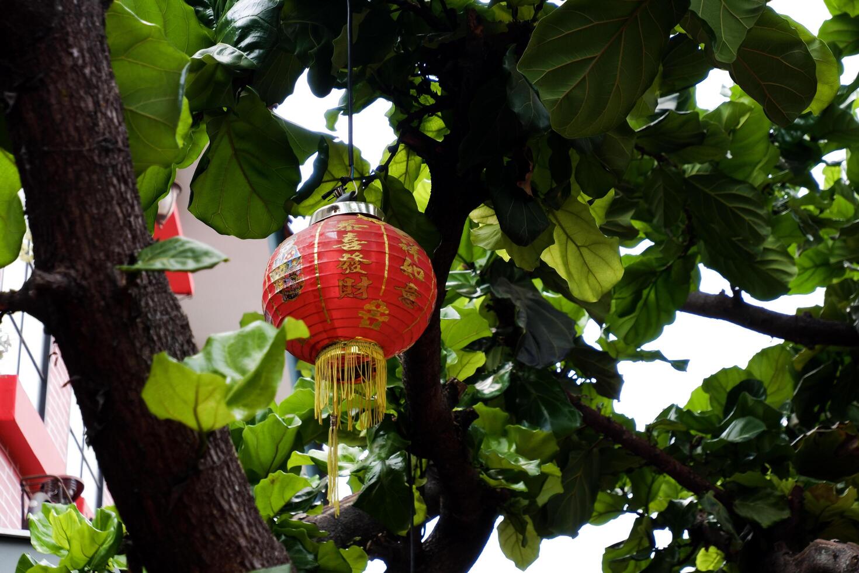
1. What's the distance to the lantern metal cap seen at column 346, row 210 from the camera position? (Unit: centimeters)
263 cm
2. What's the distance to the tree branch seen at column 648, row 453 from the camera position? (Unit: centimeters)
343 cm
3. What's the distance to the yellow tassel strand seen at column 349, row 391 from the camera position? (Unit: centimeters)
253 cm
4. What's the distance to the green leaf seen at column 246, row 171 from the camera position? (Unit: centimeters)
283 cm
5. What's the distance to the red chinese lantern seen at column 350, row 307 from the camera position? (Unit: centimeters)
251 cm
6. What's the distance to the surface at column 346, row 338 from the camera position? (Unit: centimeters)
253 cm
